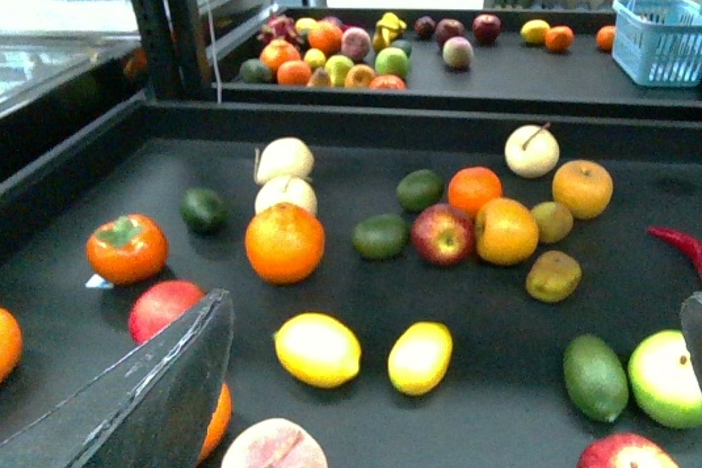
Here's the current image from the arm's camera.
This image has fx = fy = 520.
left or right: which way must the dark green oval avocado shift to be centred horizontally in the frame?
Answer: Left
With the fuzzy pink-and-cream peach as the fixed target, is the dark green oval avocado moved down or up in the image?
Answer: Down
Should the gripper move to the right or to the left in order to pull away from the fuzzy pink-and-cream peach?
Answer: Right
